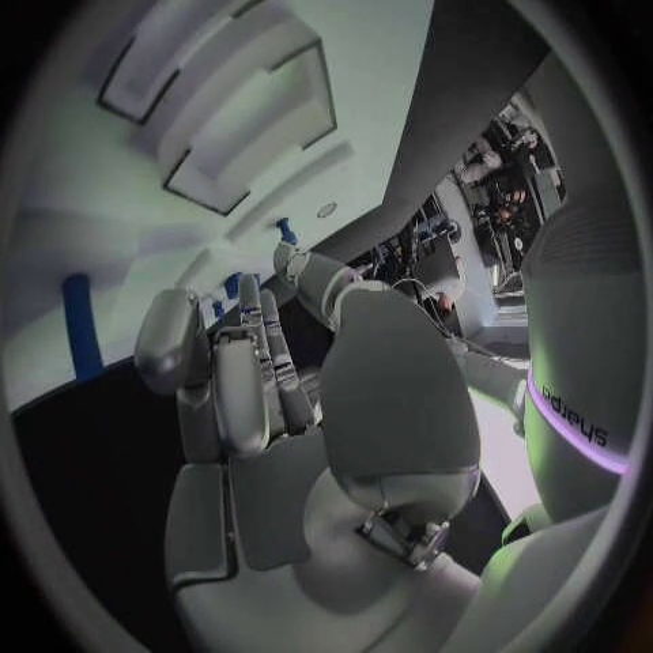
Can you tell how far the spot at pixel <327, 162> is from the camera? Approx. 106 mm.
Which object, the spot at pixel <372, 193> or the spot at pixel <363, 210>, has more distance to the camera? The spot at pixel <363, 210>.
Now determine: the spot at pixel <221, 283> or the spot at pixel <208, 276>, which is farther from the camera? The spot at pixel <221, 283>.
